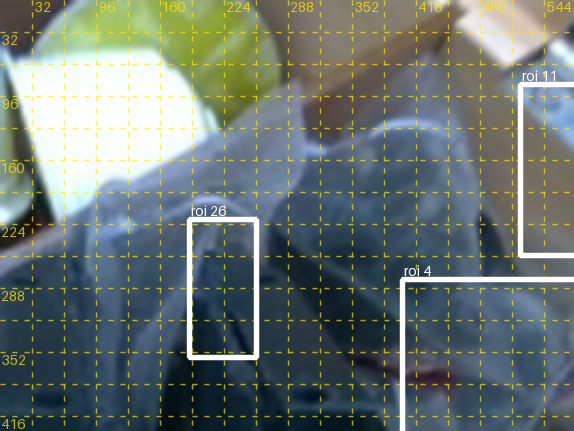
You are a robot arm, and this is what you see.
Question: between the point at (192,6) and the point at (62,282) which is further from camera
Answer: the point at (192,6)

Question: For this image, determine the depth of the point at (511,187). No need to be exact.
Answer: roughly 172 mm

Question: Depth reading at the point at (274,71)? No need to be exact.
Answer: roughly 193 mm

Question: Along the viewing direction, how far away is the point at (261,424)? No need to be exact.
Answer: roughly 78 mm

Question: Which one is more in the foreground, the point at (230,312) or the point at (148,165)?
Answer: the point at (230,312)

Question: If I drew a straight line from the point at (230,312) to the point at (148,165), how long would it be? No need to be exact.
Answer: roughly 66 mm

